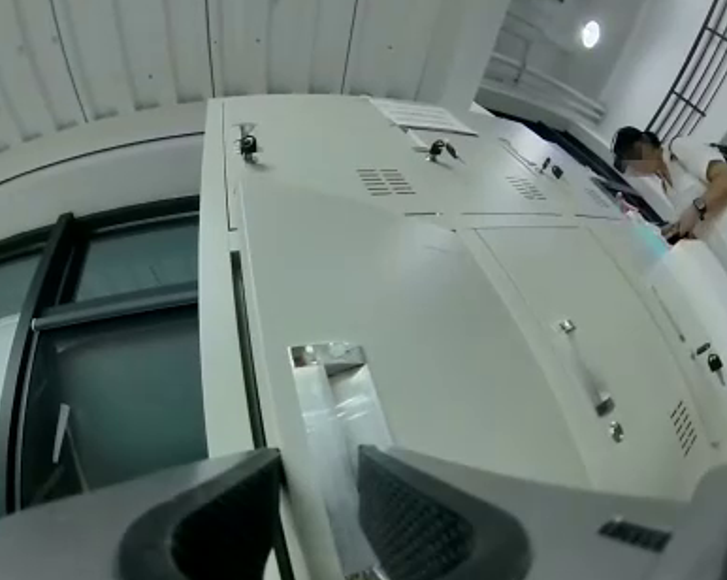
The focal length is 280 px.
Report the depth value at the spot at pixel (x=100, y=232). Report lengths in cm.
119 cm

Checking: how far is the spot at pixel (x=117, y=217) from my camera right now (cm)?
119 cm

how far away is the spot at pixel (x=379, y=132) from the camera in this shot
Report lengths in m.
0.49 m

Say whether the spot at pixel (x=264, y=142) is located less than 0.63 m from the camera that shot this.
yes

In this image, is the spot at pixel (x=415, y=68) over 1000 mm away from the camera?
yes

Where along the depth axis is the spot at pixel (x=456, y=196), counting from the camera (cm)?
40 cm

